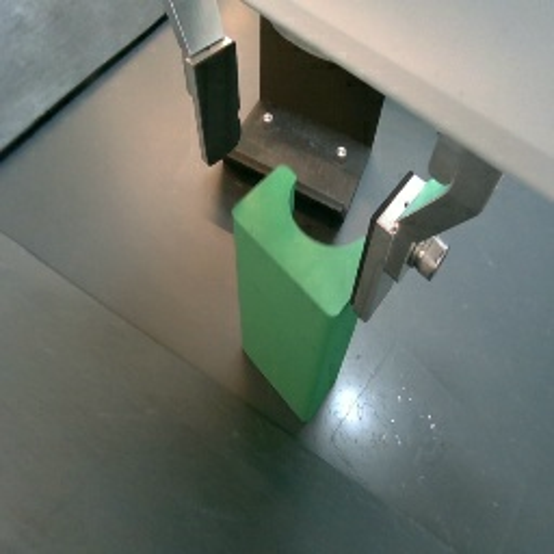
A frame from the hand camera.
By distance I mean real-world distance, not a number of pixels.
Give me the direct distance from point (94, 156) to point (81, 185). 2.8 centimeters
Looking at this photo, what's the depth of point (150, 148)? 31.7 centimeters
Please tell me the depth of point (152, 241) as seen from the camera. 27.0 centimeters
